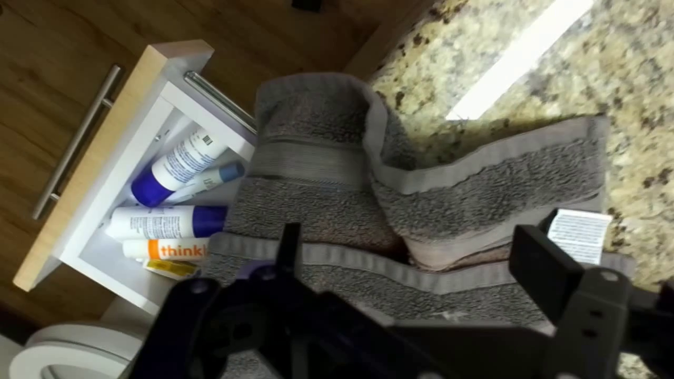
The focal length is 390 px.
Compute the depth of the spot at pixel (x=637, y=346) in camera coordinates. About 11.6 centimeters.
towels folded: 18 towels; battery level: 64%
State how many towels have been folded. 18 towels have been folded.
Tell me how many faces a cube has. A cube has six faces.
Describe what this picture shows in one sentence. A black gripper is over a grey towel on a speckled stone countertop, beside an open white drawer holding several tubes and bottles, with part of a toilet visible at the lower left.
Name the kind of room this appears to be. A bathroom
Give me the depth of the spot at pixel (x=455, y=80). Roughly 26.9 centimeters from the viewpoint.
